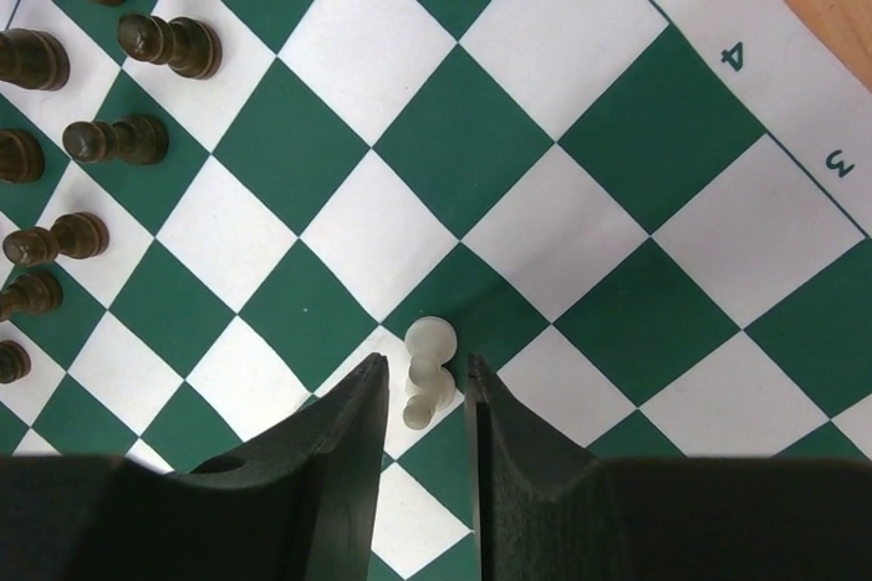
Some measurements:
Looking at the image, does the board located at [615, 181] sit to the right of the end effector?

yep

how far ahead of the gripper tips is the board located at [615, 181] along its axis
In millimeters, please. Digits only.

34

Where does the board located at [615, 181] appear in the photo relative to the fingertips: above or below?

above

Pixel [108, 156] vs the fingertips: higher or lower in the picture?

higher

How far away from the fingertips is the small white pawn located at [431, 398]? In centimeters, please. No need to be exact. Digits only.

2

